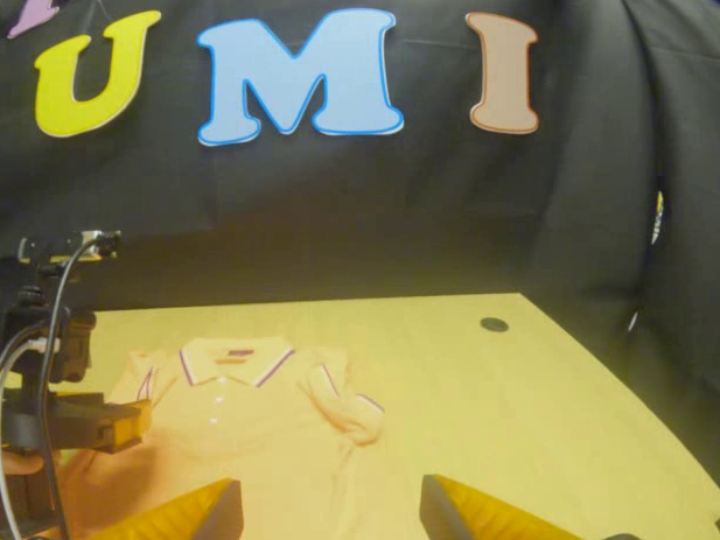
Q: Is the distance from the camera to pixel (523,95) greater than the distance to pixel (605,457)? Format: JSON
A: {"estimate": true}
Q: What depth would a depth sensor at the camera report for pixel (542,88)? I need it in mm. Roughly is fine. Format: JSON
A: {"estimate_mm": 590}
Q: Could you estimate how far pixel (179,523) is from the camera? I need it in mm. Roughly is fine. Format: JSON
A: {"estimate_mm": 83}
Q: Give an estimate of the distance between pixel (500,409) and pixel (455,184). I need it in mm. Roughly is fine. Format: JSON
A: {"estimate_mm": 449}
Q: Which sits in front relative to the camera, pixel (374,365) or pixel (455,184)? Format: JSON
A: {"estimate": "pixel (374,365)"}
Q: Range to pixel (500,409)? I need it in mm. Roughly is fine. Format: JSON
A: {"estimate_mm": 418}
Q: If you stretched a string from pixel (605,457) straight to pixel (523,95), how long would it be? I need it in mm. Roughly is fine. Format: JSON
A: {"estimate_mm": 676}
